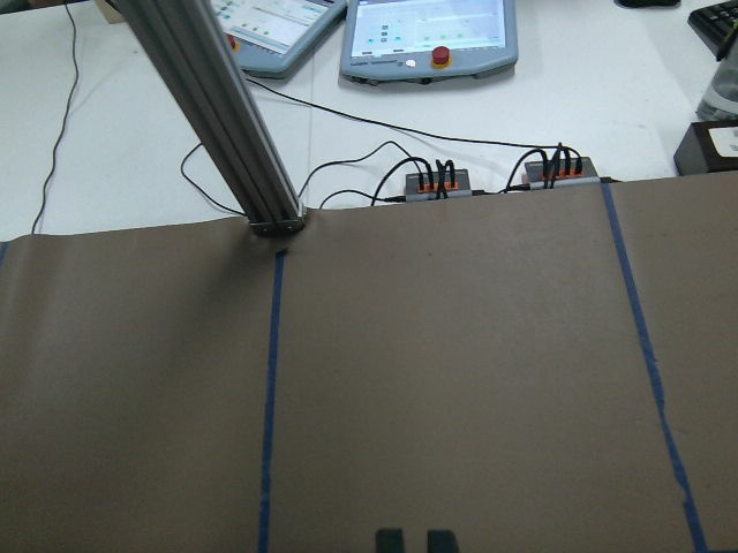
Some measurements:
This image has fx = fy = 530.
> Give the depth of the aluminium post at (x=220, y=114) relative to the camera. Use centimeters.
51.2 centimeters
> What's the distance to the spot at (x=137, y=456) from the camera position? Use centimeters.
57.4 centimeters
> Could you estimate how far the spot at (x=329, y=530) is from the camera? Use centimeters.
51.3 centimeters
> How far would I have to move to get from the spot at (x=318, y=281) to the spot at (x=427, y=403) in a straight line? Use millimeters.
195 millimeters
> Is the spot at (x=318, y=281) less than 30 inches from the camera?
yep
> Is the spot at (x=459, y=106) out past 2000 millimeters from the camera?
nope
